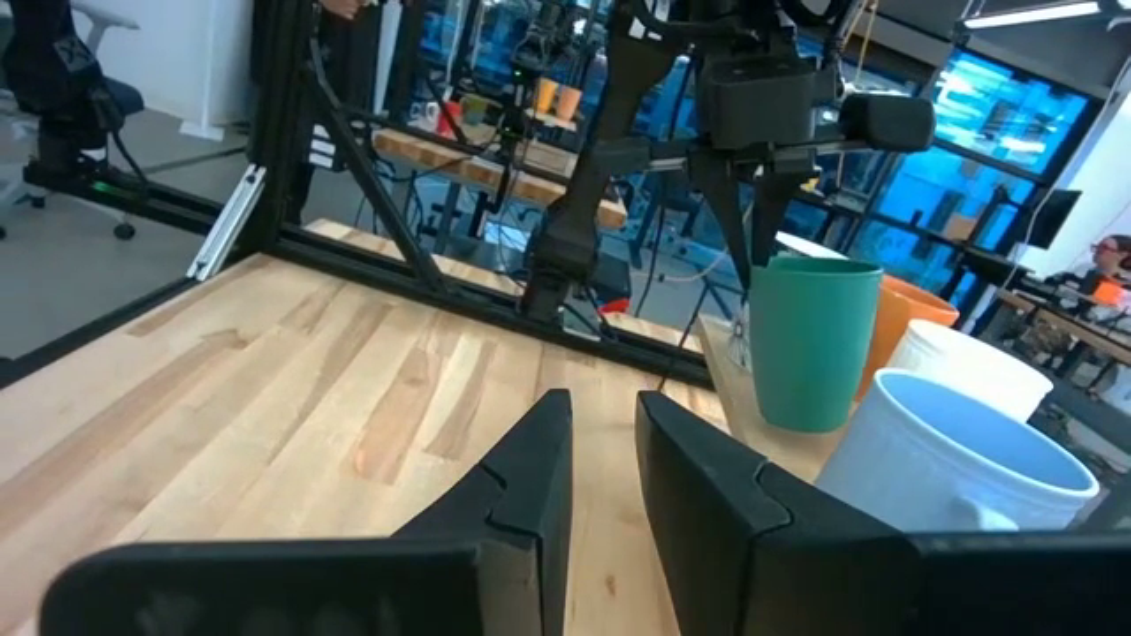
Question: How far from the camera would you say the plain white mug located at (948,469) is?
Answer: About 21.2 centimeters

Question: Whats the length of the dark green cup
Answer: About 11.3 centimeters

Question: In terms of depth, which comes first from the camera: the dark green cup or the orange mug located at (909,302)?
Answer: The dark green cup

